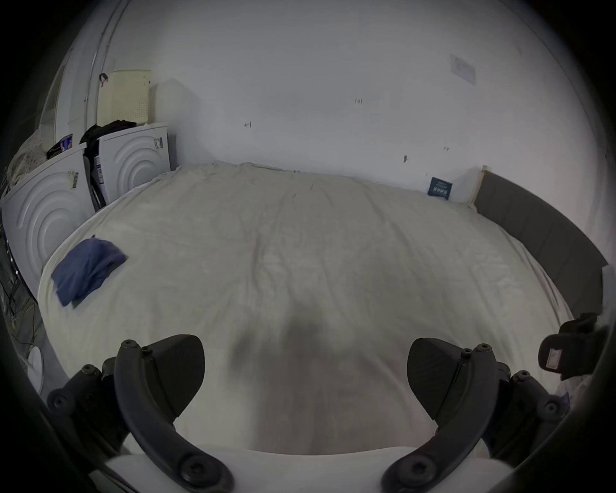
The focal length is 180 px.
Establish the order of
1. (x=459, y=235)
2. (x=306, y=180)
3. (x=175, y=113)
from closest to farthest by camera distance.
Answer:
(x=459, y=235) → (x=306, y=180) → (x=175, y=113)

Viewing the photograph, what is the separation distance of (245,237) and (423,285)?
36.0 cm

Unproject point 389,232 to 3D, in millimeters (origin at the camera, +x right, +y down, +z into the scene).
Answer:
(207, -39, 439)

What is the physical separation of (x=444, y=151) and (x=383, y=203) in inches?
30.04

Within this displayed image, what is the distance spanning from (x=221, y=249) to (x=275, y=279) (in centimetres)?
12.7

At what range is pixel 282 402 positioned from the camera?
0.461ft

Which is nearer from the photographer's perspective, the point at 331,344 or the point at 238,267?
the point at 331,344

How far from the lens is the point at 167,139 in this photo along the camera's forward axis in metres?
0.88

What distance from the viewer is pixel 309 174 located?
0.88 metres

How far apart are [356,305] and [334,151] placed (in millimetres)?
968

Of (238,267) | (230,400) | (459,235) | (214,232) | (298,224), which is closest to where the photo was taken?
(230,400)

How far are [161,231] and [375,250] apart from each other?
1.626ft

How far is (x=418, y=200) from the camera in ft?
2.49

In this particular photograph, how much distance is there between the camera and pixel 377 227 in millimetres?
455

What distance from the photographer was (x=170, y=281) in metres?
0.24

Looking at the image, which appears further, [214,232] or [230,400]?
[214,232]

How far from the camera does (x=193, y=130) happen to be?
0.95m

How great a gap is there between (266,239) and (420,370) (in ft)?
1.09

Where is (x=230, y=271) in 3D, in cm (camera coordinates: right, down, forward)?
(-12.6, 3.8, 27.9)

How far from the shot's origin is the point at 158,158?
852 mm

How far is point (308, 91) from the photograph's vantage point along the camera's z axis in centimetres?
78.5

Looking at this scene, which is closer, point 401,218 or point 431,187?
point 401,218

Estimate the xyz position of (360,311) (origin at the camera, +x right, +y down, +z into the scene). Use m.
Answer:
(0.074, 0.091, 0.243)
